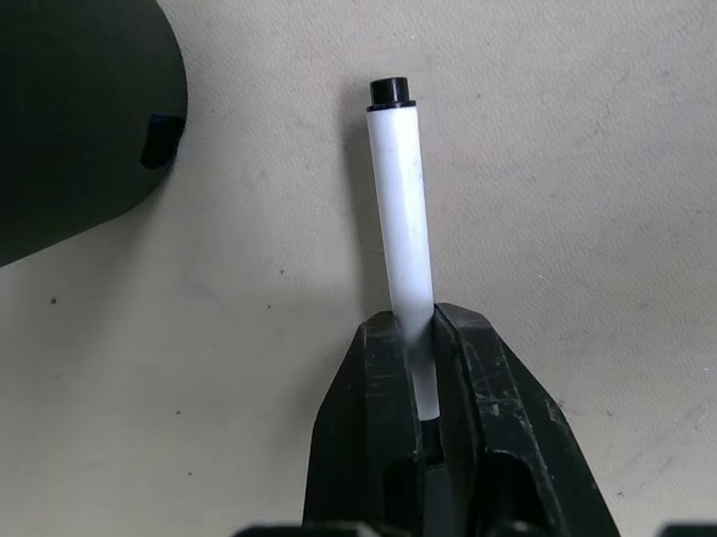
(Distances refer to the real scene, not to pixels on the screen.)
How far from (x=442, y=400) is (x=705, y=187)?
0.227 feet

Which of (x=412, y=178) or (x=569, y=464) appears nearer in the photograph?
(x=569, y=464)

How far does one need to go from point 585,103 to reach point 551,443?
6.5 centimetres

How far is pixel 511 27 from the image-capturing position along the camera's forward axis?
89 millimetres

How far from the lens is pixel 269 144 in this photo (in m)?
0.099

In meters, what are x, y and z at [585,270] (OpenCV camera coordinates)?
(0.049, 0.000, 0.103)

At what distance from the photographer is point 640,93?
0.091 metres

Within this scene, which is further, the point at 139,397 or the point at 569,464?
the point at 139,397

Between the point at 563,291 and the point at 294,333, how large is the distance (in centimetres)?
6.1

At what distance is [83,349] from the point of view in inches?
4.77

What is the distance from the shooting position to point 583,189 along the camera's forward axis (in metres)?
0.098

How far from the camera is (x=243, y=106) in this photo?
0.319 ft

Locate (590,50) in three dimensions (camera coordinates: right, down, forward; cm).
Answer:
(4.4, -4.1, 8.9)

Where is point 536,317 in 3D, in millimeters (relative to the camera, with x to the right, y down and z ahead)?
(40, 11, 108)

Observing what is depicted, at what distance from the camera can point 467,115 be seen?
0.310ft

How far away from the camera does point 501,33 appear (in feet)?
0.294

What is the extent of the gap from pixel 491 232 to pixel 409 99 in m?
0.032

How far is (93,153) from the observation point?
79 mm

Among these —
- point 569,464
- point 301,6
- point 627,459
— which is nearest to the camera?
point 569,464

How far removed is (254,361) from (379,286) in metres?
0.036

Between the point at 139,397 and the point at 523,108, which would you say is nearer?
the point at 523,108

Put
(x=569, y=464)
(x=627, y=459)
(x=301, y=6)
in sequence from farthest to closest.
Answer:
1. (x=627, y=459)
2. (x=301, y=6)
3. (x=569, y=464)
